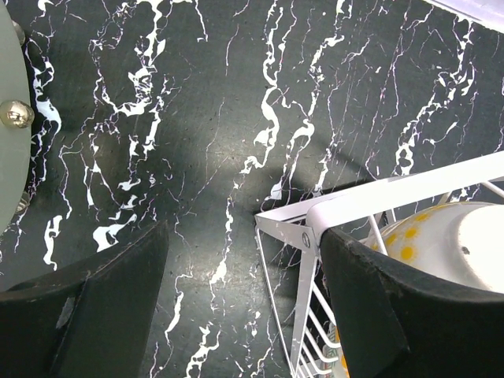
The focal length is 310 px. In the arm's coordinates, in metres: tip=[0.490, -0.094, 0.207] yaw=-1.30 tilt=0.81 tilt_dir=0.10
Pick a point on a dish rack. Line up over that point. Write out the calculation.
Dish rack: pixel (312, 222)
Where the gripper would land: (215, 194)
Gap right in the image ~ 0.031 m
Gap up in the image ~ 0.005 m (measured in the arm's xy plane; from this camera angle, the point appears below the landing spot)
Image right, in the arm's axes = (cos(yaw), sin(yaw)) = (cos(-1.30), sin(-1.30)) = (0.267, -0.964)
Image up, in the arm's axes = (-sin(yaw), cos(yaw)) = (0.964, 0.267)
Move = gap right * image right + gap up * image up = 0.031 * (0.267, -0.964) + 0.005 * (0.964, 0.267) = (0.013, -0.029) m
Goal = tip + move = (0.490, -0.094) + (0.013, -0.029) = (0.503, -0.123) m
Length of the move = sqrt(0.013**2 + (-0.029)**2) = 0.032 m
Already lined up (within 0.02 m)? 0.032 >= 0.02, so no
